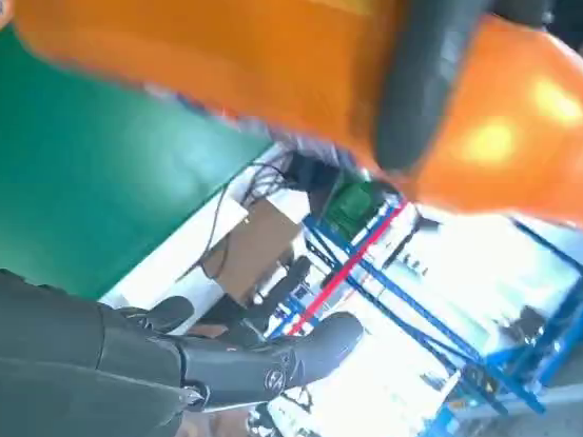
Q1. what is distance of the point at (175, 290) to the camera
A1. 965 millimeters.

Q2. what is distance of the point at (97, 177) to the camera
A2. 518 millimeters.

Q3. what is distance of the point at (32, 154) to the camera
A3. 426 millimeters.

Q4. what is distance of the point at (78, 126) to the camera
A4. 449 millimeters.

Q5. what is distance of the point at (258, 225) to the camera
A5. 986 millimeters.

